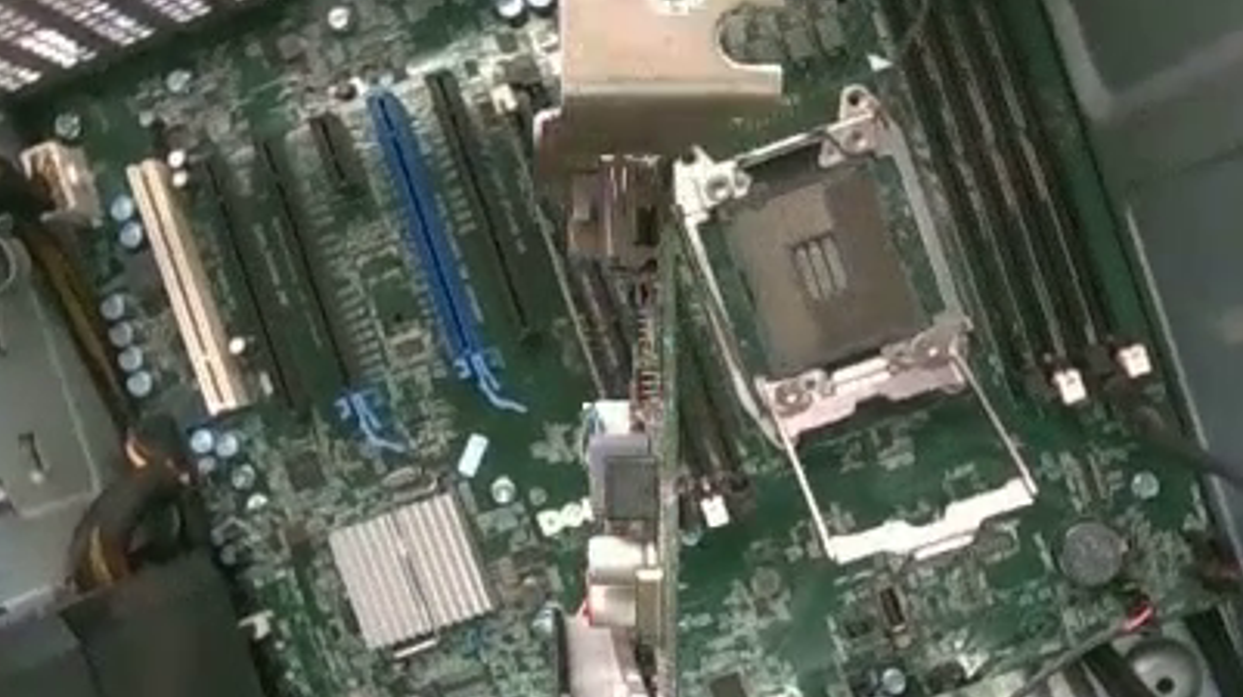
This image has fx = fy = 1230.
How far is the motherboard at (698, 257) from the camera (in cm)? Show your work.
Physical span ≈ 30.5 cm
Endpoints: (182, 430), (1079, 131)
Span in the image = sqrt((1079 - 182)^2 + (430 - 131)^2) = 946 px
Distance = focal length * physical span / span in the image = 1230 * 30.5 / 946 = 39.7 cm
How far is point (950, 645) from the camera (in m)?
0.392
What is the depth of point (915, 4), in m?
0.383
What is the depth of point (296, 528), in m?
0.409
